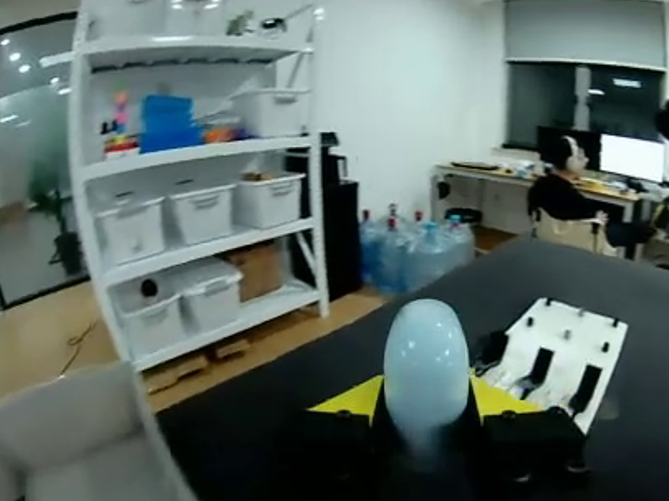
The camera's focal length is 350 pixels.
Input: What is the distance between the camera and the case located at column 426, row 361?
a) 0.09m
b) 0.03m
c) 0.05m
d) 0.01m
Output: a
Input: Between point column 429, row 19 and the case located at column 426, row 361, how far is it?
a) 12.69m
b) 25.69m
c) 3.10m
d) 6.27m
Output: c
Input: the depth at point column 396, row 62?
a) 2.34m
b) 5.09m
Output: a
